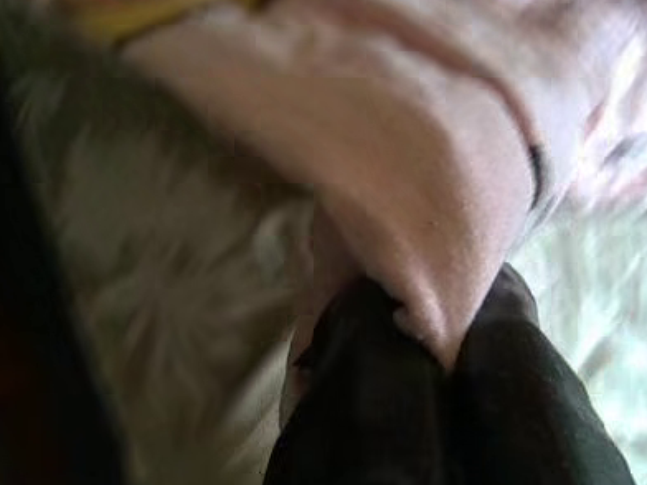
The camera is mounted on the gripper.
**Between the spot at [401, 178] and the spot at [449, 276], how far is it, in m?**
about 0.01 m

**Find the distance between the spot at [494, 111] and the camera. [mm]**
about 83 mm

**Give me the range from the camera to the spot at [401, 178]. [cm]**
about 7 cm

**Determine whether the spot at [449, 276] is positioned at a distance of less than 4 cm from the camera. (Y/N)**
N

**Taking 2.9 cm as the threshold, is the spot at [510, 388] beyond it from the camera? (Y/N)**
Y

